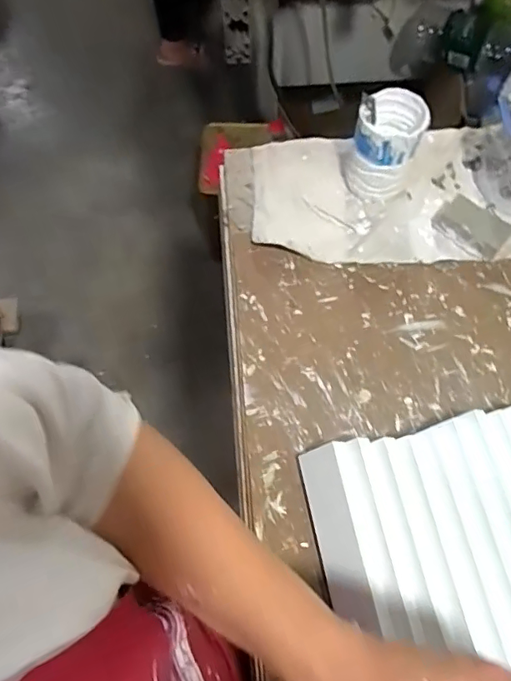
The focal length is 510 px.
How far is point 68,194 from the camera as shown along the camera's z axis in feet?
5.911

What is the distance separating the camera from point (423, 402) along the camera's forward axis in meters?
0.462

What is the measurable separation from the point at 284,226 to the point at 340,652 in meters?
0.420

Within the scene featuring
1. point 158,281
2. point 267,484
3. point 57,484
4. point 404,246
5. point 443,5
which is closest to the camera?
point 57,484

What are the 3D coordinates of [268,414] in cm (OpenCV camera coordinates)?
(1.2, 6.9, 45.9)

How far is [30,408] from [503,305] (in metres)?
0.448

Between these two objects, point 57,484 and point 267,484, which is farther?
point 267,484

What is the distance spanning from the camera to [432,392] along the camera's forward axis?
0.467 m

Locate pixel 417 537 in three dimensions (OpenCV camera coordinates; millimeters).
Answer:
(127, 155, 380)

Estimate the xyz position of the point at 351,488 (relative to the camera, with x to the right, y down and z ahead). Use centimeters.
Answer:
(7.8, 12.1, 40.0)

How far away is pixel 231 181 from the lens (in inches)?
23.14

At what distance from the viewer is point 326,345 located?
0.489m

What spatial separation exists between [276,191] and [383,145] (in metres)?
0.121

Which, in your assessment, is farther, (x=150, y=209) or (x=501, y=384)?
(x=150, y=209)

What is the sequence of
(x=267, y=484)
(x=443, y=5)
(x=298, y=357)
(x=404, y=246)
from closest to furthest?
1. (x=267, y=484)
2. (x=298, y=357)
3. (x=404, y=246)
4. (x=443, y=5)

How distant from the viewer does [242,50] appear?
111.0cm

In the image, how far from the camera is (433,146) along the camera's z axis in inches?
23.43

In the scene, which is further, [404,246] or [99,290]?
[99,290]

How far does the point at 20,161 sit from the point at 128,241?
1.810ft

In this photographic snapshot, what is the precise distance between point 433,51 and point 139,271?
1.031 metres

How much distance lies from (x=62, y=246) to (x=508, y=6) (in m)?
1.404

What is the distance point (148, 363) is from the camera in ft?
5.323

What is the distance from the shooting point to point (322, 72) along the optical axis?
1.463 metres
